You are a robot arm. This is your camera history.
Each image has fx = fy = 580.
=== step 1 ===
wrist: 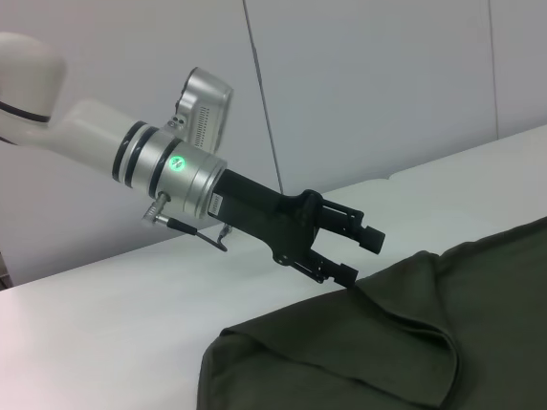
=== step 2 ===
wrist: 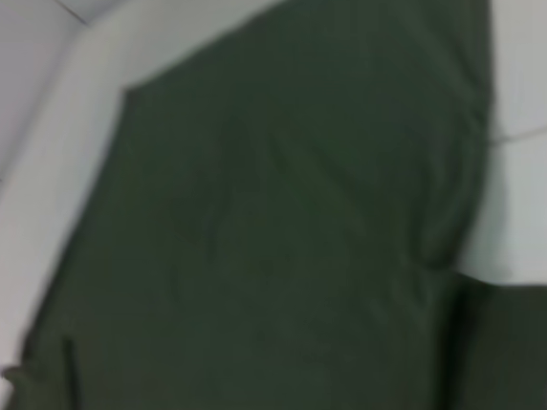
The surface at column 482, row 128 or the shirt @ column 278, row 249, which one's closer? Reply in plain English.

From the camera's viewpoint, the closer of the shirt @ column 278, row 249 and the surface at column 482, row 128 is the surface at column 482, row 128.

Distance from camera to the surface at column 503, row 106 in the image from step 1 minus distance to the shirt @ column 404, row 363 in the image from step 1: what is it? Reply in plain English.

The difference in camera distance, the surface at column 503, row 106 in the image from step 1 minus the shirt @ column 404, row 363 in the image from step 1, is 20.9in.

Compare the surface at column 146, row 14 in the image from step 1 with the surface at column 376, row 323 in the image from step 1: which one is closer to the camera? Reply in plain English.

The surface at column 146, row 14 in the image from step 1 and the surface at column 376, row 323 in the image from step 1 differ in depth, and the closer of them is the surface at column 376, row 323 in the image from step 1.

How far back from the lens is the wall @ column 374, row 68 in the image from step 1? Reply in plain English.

In camera coordinates, the wall @ column 374, row 68 in the image from step 1 has a depth of 34.5in.

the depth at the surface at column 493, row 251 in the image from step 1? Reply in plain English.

The z-distance from the camera to the surface at column 493, row 251 in the image from step 1 is 23.0in.

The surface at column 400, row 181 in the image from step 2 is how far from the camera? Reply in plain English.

The surface at column 400, row 181 in the image from step 2 appears at a camera distance of 16.4in.

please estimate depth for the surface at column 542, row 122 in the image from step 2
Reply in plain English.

By my estimate, the surface at column 542, row 122 in the image from step 2 is 14.4in from the camera.

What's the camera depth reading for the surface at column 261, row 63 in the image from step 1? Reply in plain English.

The camera depth at the surface at column 261, row 63 in the image from step 1 is 32.5in.

